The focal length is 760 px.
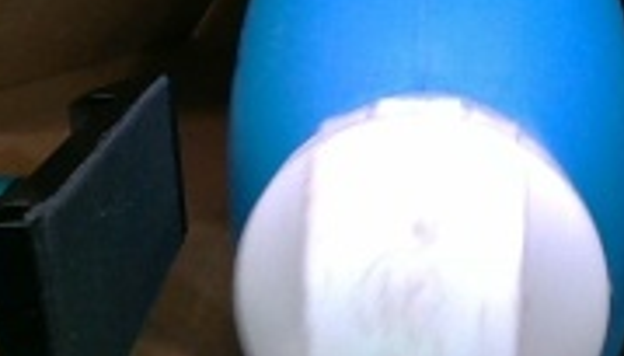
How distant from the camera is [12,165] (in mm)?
124

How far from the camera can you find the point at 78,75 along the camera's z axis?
16.6 centimetres

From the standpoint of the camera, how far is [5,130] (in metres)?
0.130

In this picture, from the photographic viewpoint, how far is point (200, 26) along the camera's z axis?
0.247 m

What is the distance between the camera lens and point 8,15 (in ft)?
0.393

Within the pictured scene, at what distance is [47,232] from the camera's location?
7.0 cm

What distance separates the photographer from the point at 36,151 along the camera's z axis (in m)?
0.133

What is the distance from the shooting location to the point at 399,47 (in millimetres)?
78
